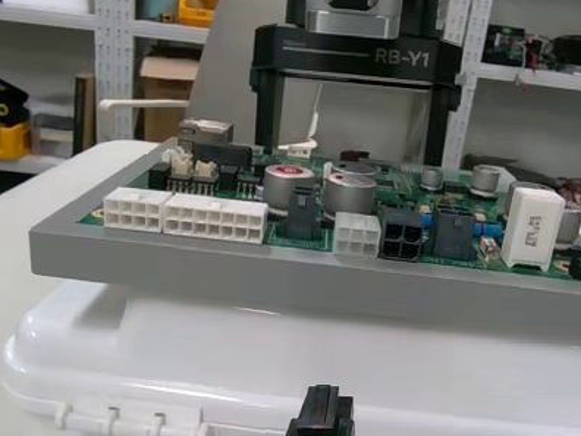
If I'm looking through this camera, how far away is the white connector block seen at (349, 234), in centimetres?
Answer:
Roughly 18.0 cm.
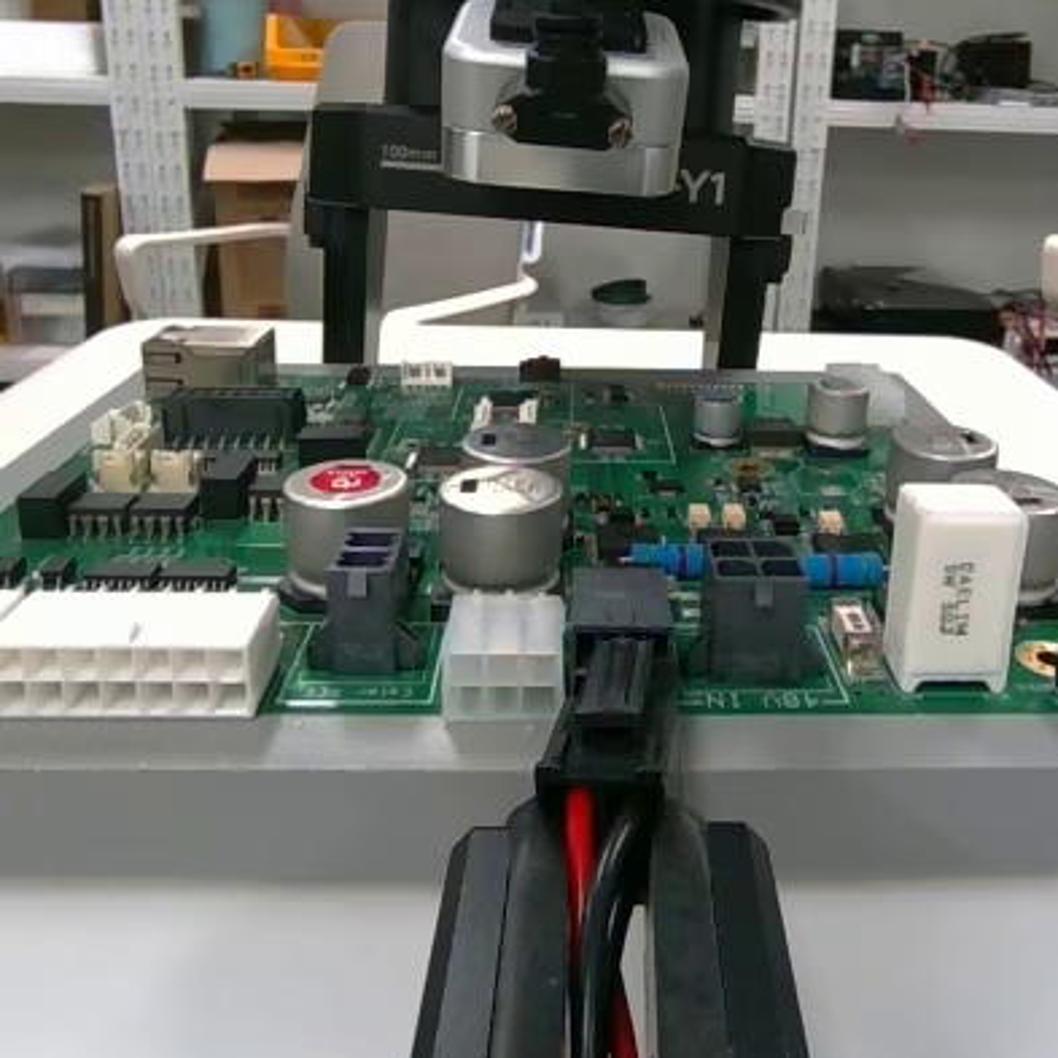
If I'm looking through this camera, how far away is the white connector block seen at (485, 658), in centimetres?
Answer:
Roughly 12.7 cm.
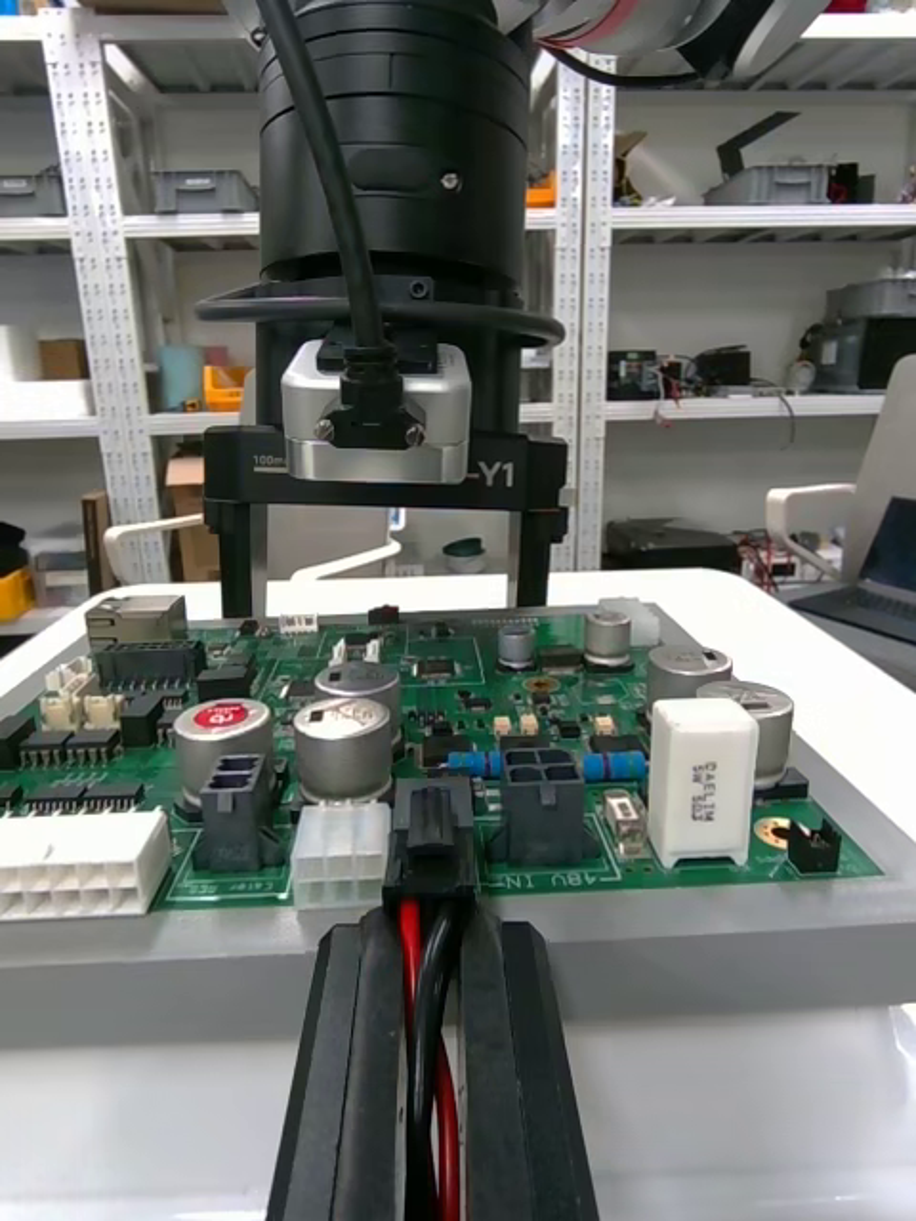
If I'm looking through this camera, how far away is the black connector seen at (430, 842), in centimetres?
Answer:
Roughly 11.0 cm.
